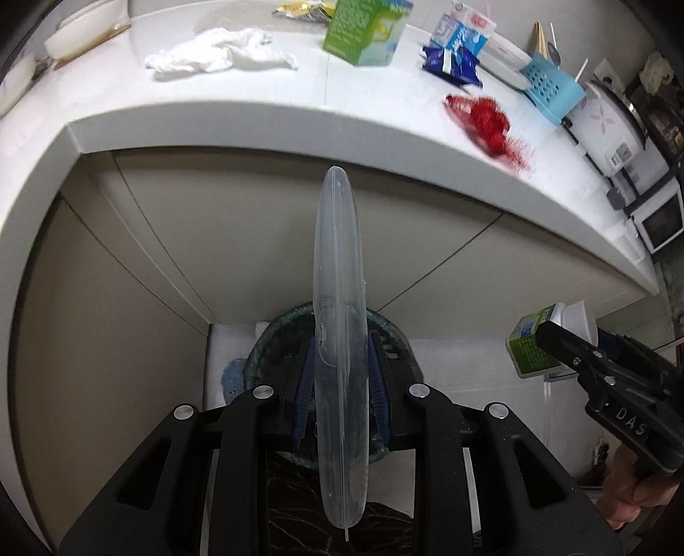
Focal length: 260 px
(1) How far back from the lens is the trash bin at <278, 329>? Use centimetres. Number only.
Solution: 39
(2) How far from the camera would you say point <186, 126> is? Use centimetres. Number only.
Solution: 13
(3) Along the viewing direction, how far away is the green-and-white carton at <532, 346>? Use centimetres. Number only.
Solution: 14
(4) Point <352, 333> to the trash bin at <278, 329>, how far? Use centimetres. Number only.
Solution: 30
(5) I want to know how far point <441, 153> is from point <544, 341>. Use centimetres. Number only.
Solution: 14
